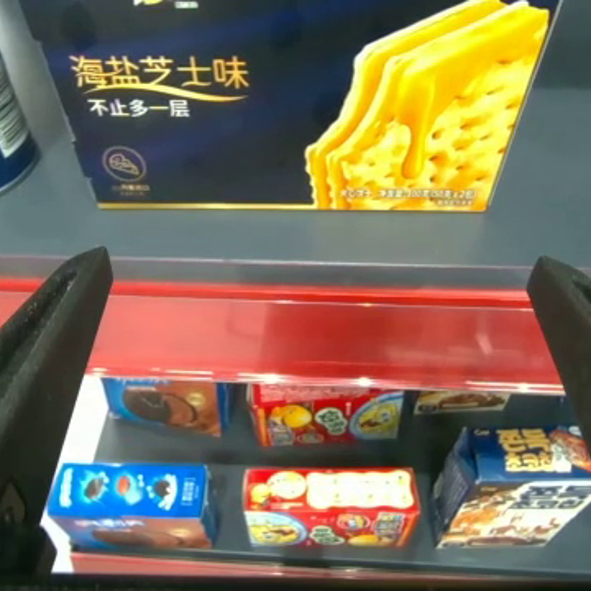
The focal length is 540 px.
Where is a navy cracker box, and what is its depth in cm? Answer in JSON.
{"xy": [250, 104], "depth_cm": 18.0}
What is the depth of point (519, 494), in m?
0.405
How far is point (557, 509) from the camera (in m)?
0.422
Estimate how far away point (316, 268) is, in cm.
19.7
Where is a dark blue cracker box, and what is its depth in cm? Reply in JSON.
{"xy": [122, 506], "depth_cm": 45.7}
